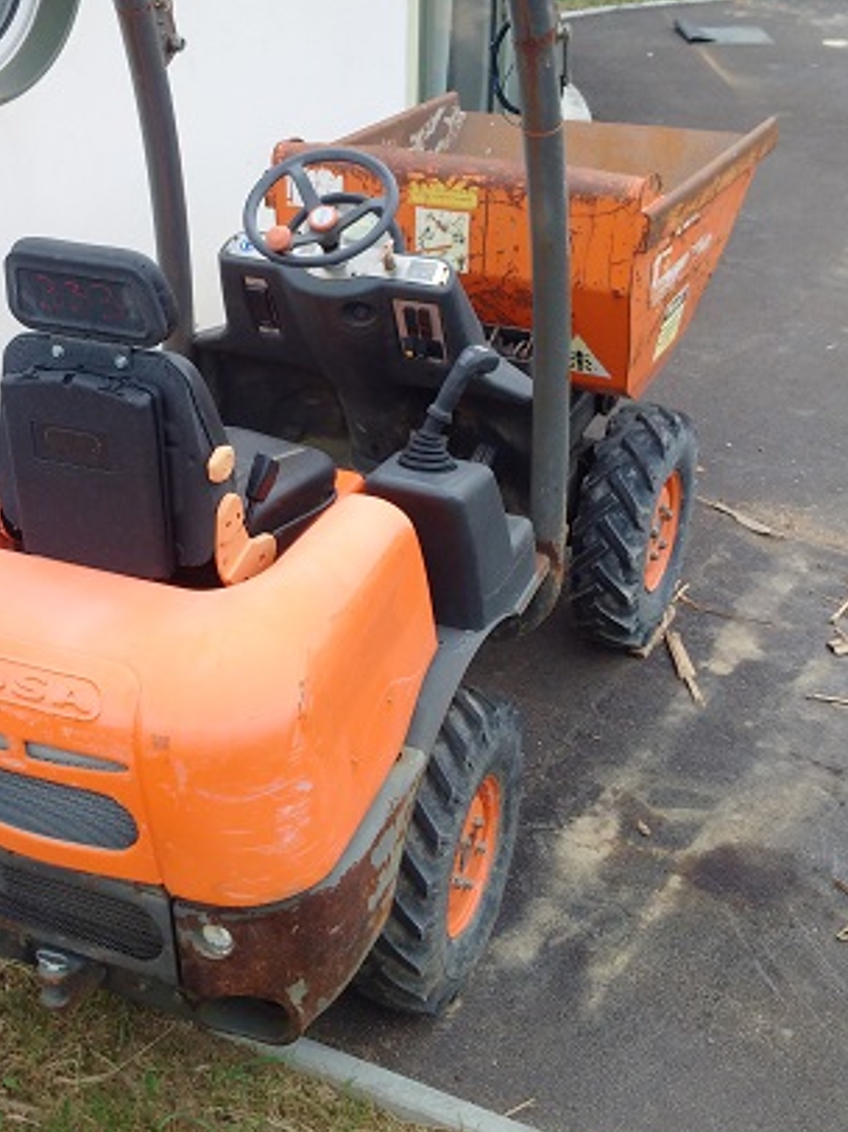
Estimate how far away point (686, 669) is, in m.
4.48
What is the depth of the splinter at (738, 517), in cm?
523.7
